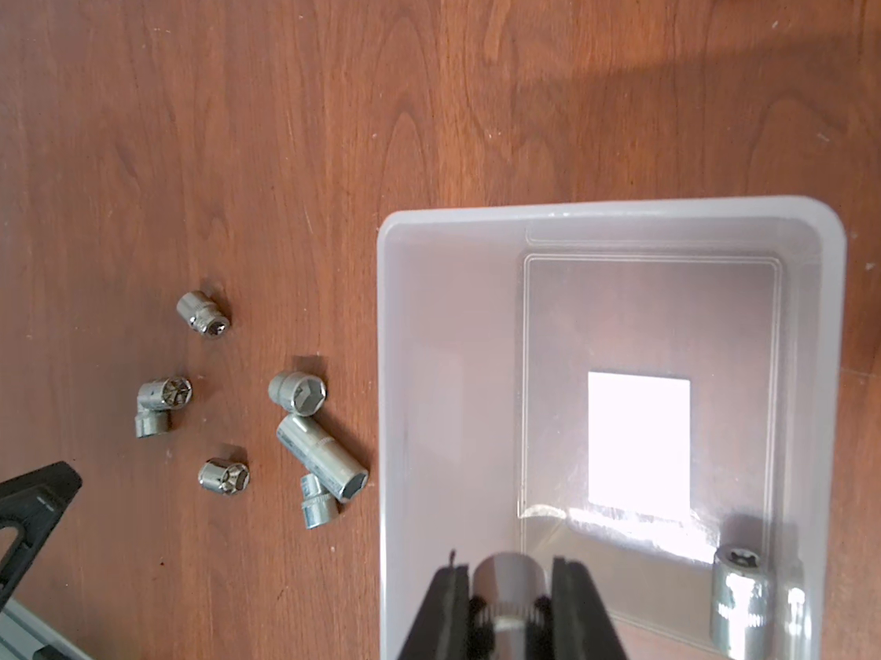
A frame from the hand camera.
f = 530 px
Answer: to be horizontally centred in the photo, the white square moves left.
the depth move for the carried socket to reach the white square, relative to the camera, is farther
